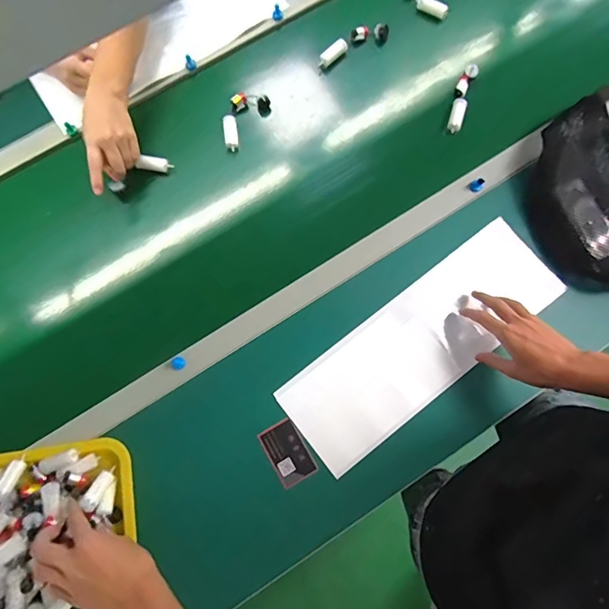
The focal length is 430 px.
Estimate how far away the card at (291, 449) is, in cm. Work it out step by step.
Edges: (272, 425), (302, 480)
Real size ≈ 8.9 cm
Apparent size = sqrt((302 - 272)^2 + (480 - 425)^2) = 63 px
Depth = focal length * real size / apparent size = 430 * 8.9 / 63 = 60.7 cm
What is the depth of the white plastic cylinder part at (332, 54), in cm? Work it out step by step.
Edges: (319, 65), (346, 42)
Real size ≈ 6.3 cm
Apparent size = sqrt((346 - 319)^2 + (65 - 42)^2) = 35 px
Depth = focal length * real size / apparent size = 430 * 6.3 / 35 = 77.4 cm
